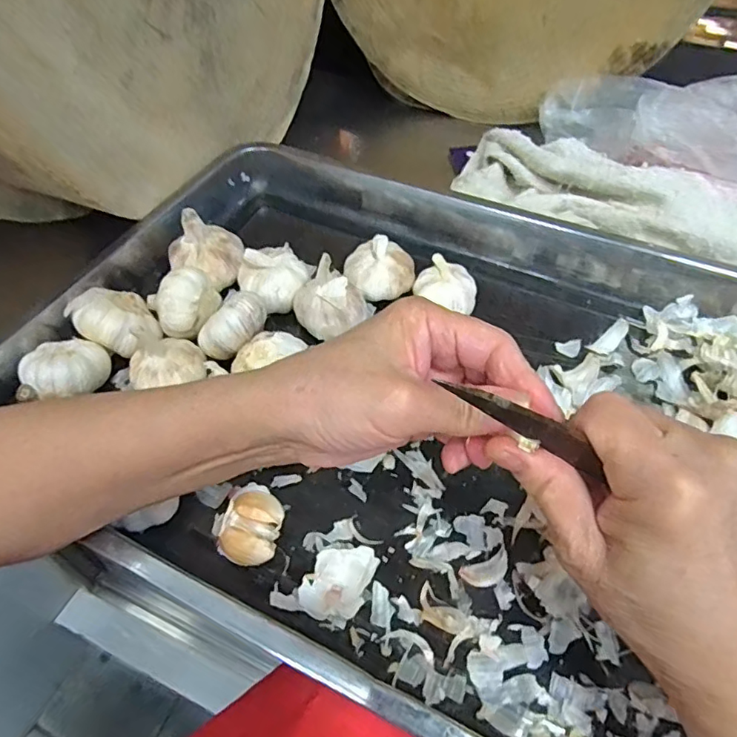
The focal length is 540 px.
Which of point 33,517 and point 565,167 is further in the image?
point 565,167

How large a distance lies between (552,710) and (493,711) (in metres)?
0.030

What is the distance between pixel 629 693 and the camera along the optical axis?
28.2 centimetres

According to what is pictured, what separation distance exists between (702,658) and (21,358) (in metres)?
0.424

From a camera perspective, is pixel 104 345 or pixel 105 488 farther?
pixel 104 345

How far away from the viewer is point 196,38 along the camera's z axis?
0.467 meters

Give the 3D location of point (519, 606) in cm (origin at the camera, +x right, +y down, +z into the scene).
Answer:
(8.7, 13.7, 31.2)

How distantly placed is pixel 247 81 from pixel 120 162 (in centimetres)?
19.2

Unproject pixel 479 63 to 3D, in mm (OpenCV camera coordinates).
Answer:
(130, -358, 637)

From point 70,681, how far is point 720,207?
3.916 ft

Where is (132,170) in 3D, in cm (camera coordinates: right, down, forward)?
(-19.2, -16.1, 44.2)

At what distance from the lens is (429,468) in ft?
1.197

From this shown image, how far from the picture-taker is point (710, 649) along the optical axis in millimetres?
184

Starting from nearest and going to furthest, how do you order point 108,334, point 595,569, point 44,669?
point 595,569
point 108,334
point 44,669

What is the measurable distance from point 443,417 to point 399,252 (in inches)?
10.29

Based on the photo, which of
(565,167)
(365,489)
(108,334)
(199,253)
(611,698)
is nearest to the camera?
(611,698)

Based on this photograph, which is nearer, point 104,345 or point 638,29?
point 104,345

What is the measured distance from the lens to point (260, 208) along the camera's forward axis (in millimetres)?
554

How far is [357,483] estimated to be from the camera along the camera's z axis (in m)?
0.363

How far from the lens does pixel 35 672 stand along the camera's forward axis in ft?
2.905

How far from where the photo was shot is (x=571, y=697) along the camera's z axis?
28.2cm

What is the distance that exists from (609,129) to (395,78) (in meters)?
0.274

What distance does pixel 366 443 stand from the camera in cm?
22.0
